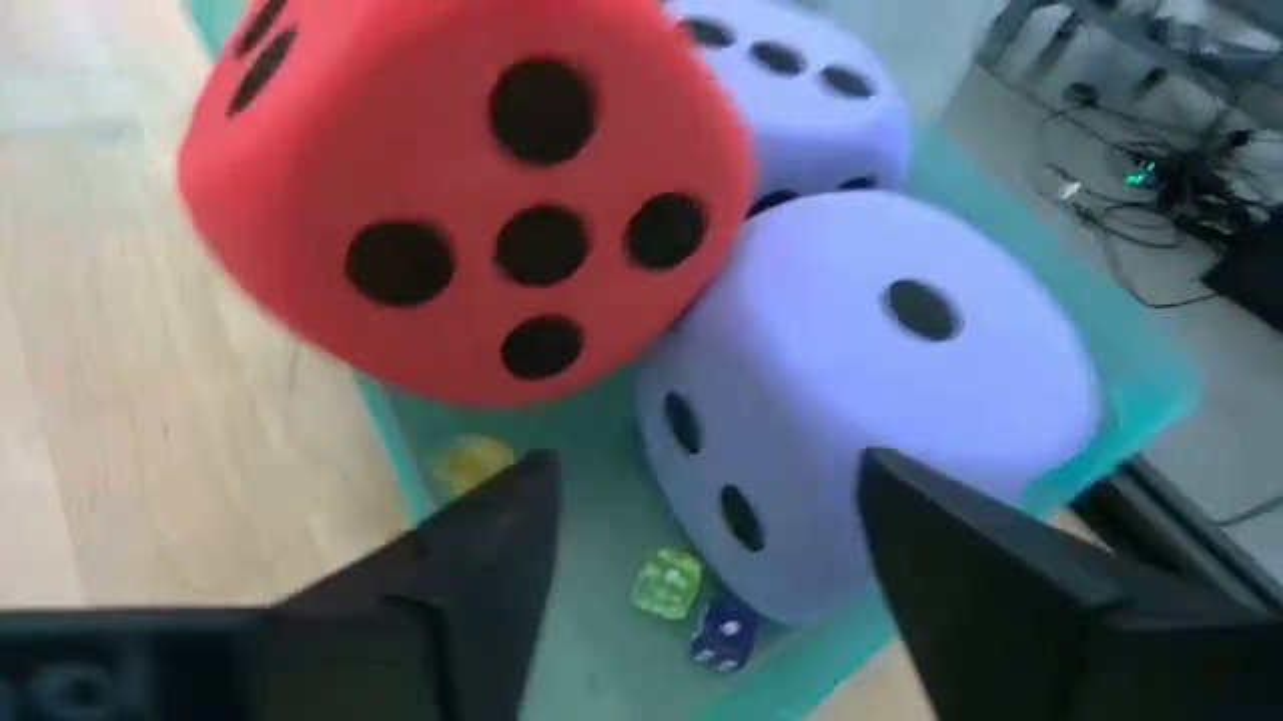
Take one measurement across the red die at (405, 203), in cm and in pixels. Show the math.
True size ≈ 9.4 cm
Endpoints: (185, 203), (748, 203)
Size in pixels = 748 − 185 = 563 px
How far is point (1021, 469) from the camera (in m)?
0.12
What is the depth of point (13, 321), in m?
0.18
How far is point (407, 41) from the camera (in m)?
0.08
